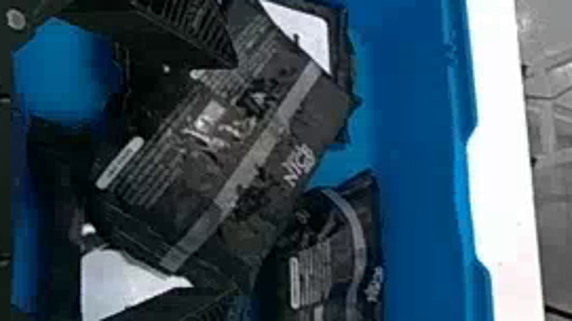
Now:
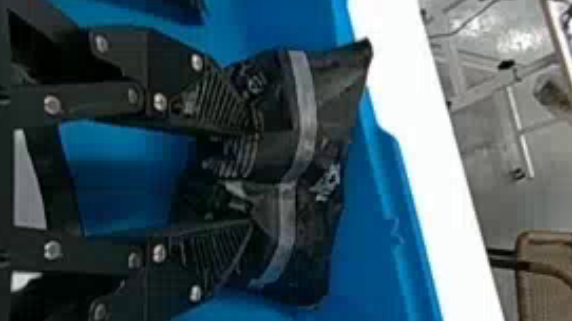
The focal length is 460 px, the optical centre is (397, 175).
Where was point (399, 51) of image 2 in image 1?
[500, 152]
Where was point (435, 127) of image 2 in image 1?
[520, 225]
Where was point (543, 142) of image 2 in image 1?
out of view
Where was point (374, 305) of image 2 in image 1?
out of view
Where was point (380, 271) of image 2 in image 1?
out of view
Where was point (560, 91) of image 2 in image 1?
out of view
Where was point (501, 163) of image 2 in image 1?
out of view
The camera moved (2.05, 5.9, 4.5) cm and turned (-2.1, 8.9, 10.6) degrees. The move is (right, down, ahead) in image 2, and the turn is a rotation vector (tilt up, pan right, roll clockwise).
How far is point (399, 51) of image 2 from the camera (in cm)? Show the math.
Match in image 1: (500, 152)
Lens distortion: small
Corrected for the turn = (500, 152) rotated by (2.1, -8.9, -10.6) degrees = (420, 124)
Shift in y = 124 - 51 = 73 px
Pixels from centre = 124 - 175 = -51 px
Depth = (focal length · move down - pixels from centre · move ahead) / shift = (460 · 5.9 - (-51) · 4.5) / 73 = (2714 - (-229.5)) / 73 = 2943.5 / 73 = 40.3 cm
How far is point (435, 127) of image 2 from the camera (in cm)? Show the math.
Match in image 1: (520, 225)
Lens distortion: small
Corrected for the turn = (520, 225) rotated by (2.1, -8.9, -10.6) degrees = (451, 191)
Shift in y = 191 - 127 = 64 px
Pixels from centre = 191 - 175 = 16 px
Depth = (focal length · move down - pixels from centre · move ahead) / shift = (460 · 5.9 - 16 · 4.5) / 64 = (2714 - 72) / 64 = 2642 / 64 = 41.3 cm
